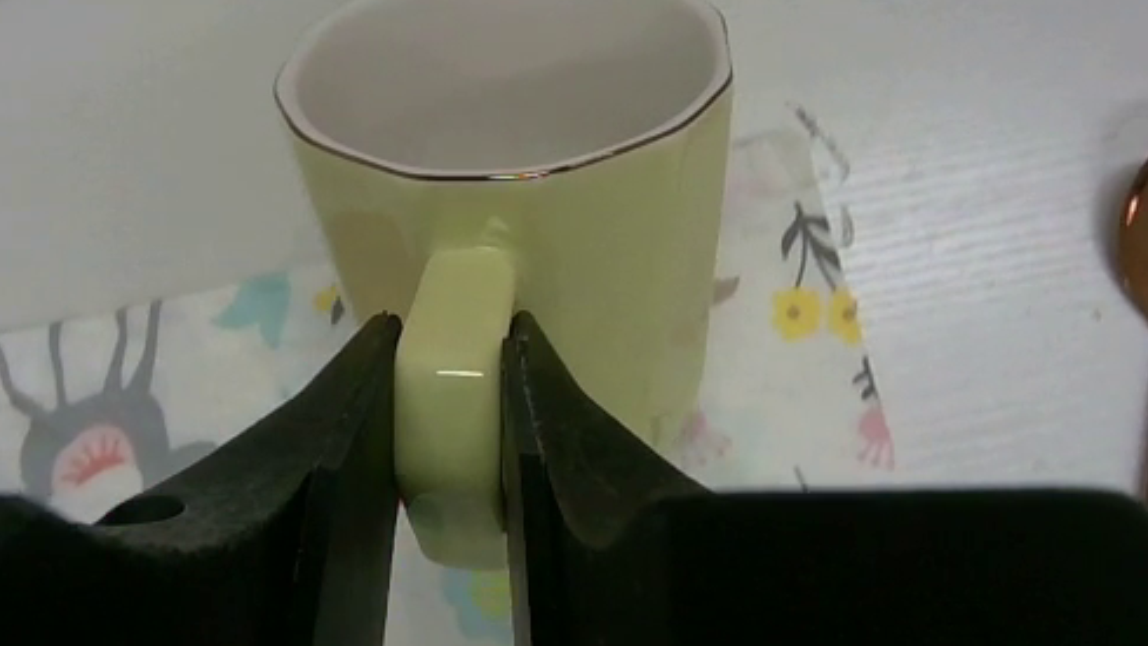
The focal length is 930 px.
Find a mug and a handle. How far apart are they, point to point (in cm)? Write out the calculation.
Mug: at (510, 130), depth ≈ 20.0 cm
Handle: at (447, 386), depth ≈ 12.4 cm
Offset in the image plane ≈ 4.3 cm
Depth offset = 20.0 - 12.4 = 7.6 cm
Total distance = sqrt(offset in the image plane^2 + depth offset^2) = sqrt(4.3^2 + 7.6^2) = 8.7 cm
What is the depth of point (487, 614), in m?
0.25
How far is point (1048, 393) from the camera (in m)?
0.24
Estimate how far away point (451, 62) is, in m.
0.20
